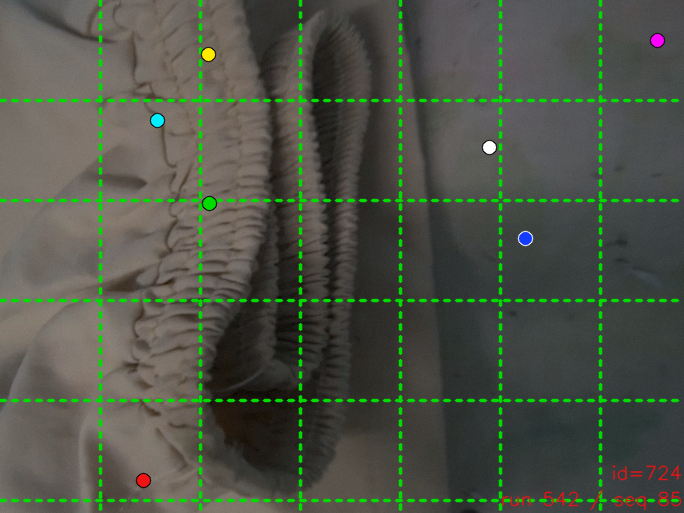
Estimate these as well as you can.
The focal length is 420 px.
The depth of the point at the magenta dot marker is 0.14 m.
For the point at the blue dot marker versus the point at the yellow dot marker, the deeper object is the point at the blue dot marker.
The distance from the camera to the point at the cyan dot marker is 0.13 m.
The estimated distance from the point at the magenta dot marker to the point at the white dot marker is 0.05 m.
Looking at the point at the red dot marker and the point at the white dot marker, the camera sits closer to the point at the red dot marker.
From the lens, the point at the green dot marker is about 0.12 m away.
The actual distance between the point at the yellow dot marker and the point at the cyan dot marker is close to 0.03 m.
